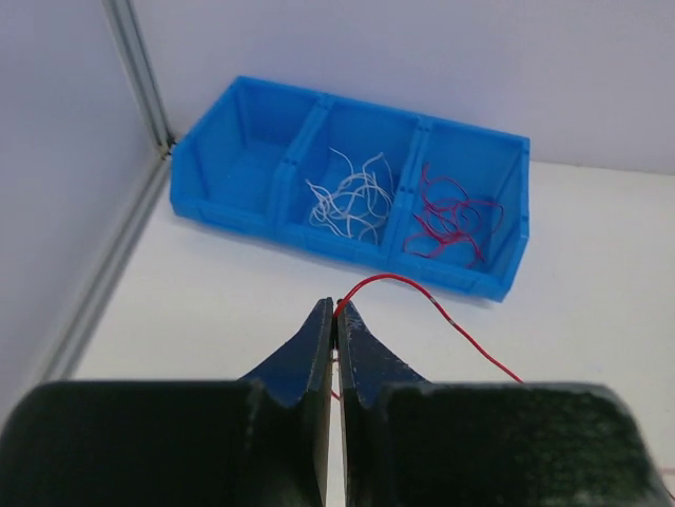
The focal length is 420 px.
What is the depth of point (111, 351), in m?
0.479
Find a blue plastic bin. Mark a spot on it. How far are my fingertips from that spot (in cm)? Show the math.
Where the fingertips would meet: at (335, 307), depth ≈ 14.9 cm
Blue plastic bin: at (245, 163), depth ≈ 70.0 cm
Forward = object depth - fingertip depth = 70.0 - 14.9 = 55.1 cm
Right of the fingertips ≈ -15.9 cm
Down from the fingertips ≈ -18.1 cm
Total distance = √(forward² + right² + down²) = √(55.1² + (-15.9)² + (-18.1)²) = 60.1 cm
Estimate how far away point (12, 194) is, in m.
0.433
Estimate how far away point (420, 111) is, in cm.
69.0
